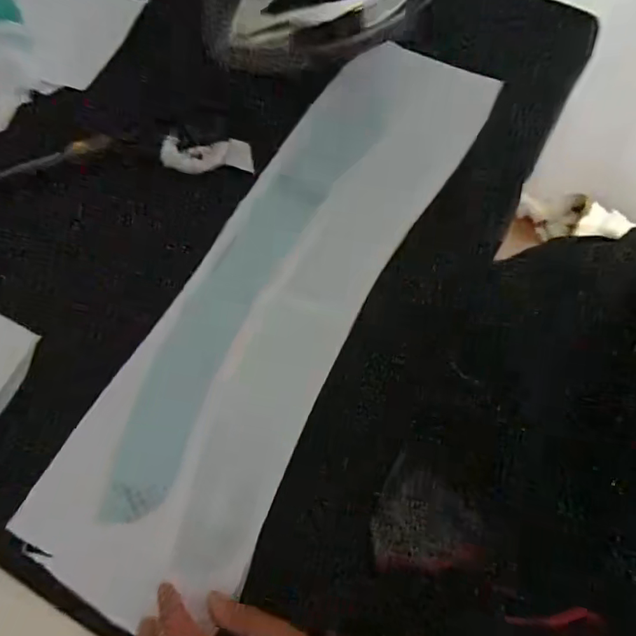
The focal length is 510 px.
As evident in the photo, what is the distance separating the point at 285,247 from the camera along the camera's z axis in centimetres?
45.1

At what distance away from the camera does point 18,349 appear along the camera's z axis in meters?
0.391

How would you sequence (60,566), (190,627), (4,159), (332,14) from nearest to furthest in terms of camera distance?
(190,627) < (60,566) < (332,14) < (4,159)

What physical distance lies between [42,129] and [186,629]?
1.477ft

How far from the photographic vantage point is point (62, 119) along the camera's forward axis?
0.493 metres

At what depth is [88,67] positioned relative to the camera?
518 mm

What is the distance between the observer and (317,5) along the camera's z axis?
0.401m

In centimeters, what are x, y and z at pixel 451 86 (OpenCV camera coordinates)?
(13.4, -23.2, 50.9)

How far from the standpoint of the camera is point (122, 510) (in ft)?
1.169

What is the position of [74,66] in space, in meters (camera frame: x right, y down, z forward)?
(-0.246, -0.254, 0.514)

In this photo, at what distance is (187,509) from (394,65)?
1.445ft

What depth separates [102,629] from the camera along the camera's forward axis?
32.8 cm

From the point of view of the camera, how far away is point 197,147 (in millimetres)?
466

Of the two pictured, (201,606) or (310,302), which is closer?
(201,606)

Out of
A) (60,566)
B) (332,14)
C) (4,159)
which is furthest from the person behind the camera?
(4,159)

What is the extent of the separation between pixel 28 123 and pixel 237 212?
0.233 m

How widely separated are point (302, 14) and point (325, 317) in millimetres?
242

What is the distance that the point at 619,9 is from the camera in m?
0.548

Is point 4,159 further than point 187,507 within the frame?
Yes

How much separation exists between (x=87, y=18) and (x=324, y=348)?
0.438 meters

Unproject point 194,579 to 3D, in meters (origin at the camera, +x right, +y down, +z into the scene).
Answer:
(-0.079, 0.167, 0.324)

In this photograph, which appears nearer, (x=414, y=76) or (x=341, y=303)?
(x=341, y=303)

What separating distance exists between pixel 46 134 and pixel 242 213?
0.708 ft
